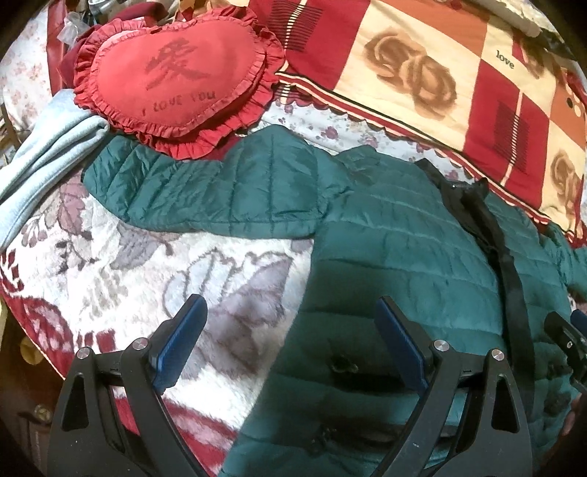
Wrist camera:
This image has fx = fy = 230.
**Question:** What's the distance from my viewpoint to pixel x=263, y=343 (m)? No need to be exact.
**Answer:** 0.16 m

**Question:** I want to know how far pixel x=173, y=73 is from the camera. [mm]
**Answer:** 280 mm

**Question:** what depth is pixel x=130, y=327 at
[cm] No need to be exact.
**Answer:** 18 cm

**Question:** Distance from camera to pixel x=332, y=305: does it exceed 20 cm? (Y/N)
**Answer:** N

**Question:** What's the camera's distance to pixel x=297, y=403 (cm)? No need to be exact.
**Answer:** 12 cm

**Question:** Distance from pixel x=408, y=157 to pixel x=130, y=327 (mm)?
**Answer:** 492 mm

